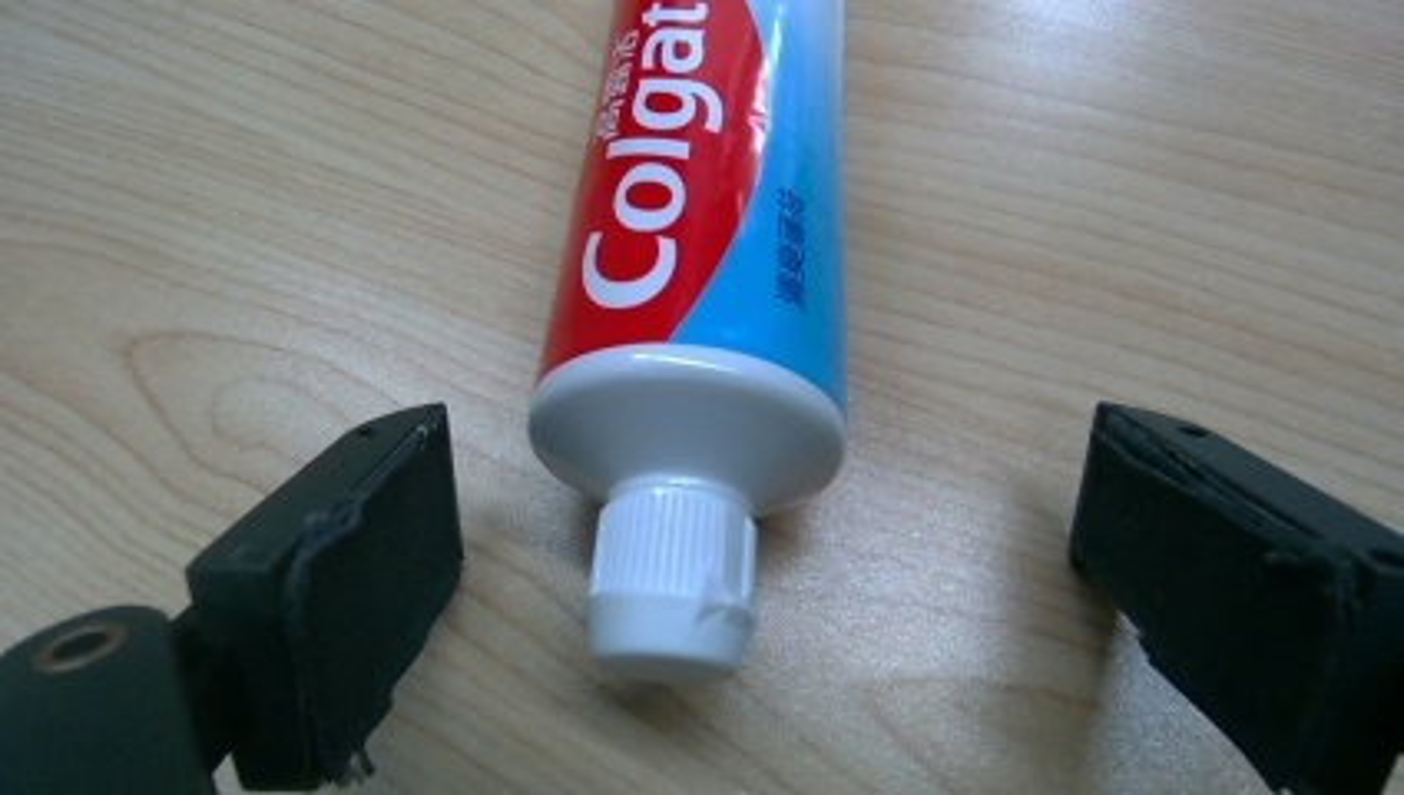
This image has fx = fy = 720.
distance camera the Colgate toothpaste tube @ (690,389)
7.3 centimeters
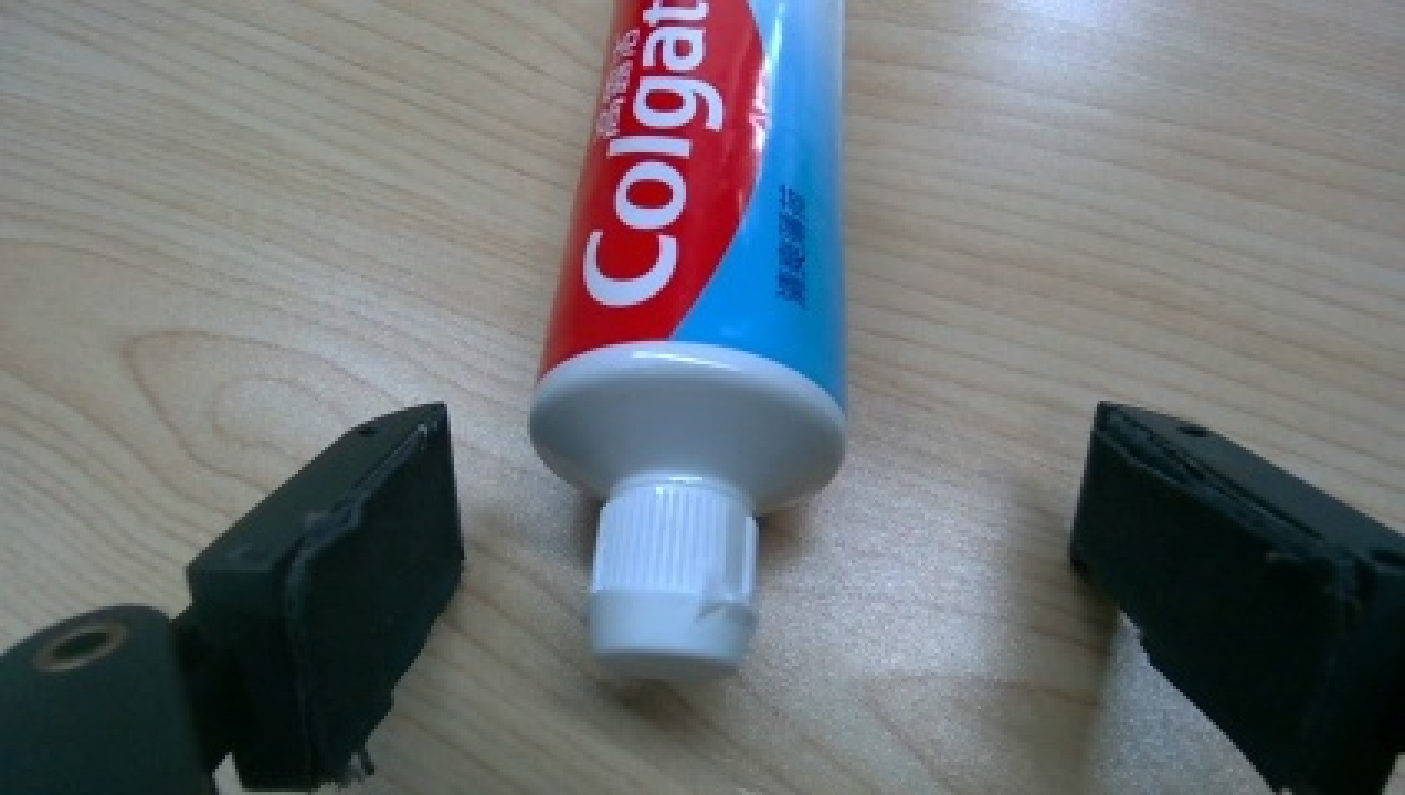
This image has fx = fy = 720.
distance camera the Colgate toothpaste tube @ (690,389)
7.3 centimeters
